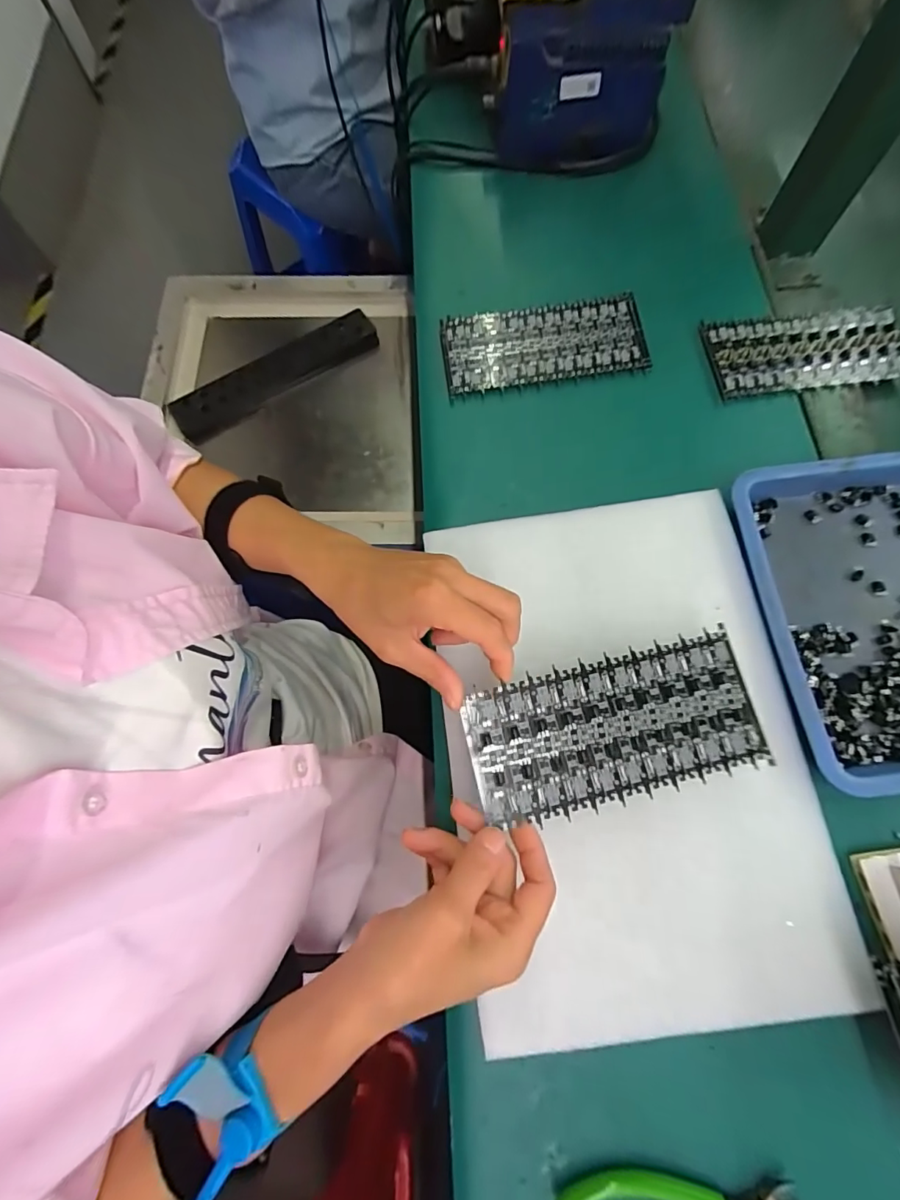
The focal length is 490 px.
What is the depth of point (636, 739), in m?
0.270
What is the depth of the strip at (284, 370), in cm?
65.1
